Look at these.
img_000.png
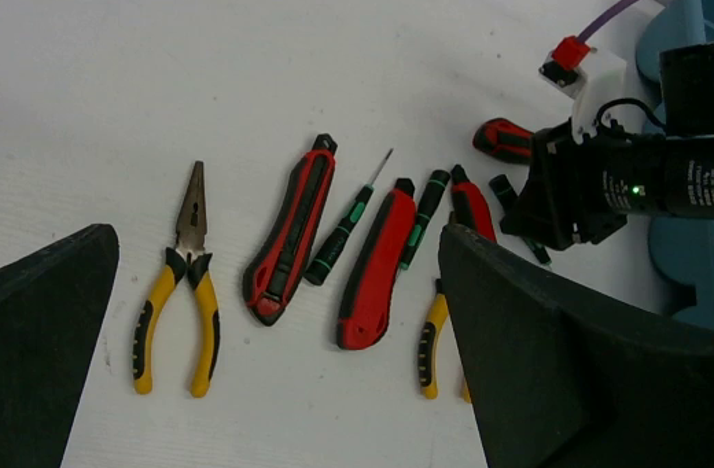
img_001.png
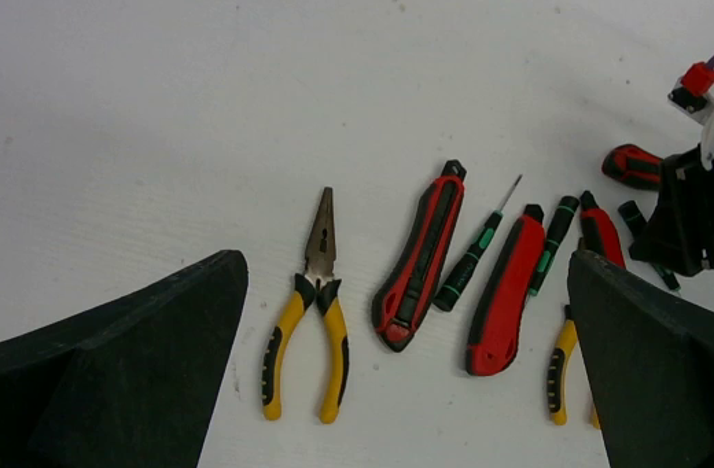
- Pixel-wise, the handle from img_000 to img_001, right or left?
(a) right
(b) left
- (a) right
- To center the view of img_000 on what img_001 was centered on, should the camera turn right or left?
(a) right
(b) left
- (b) left
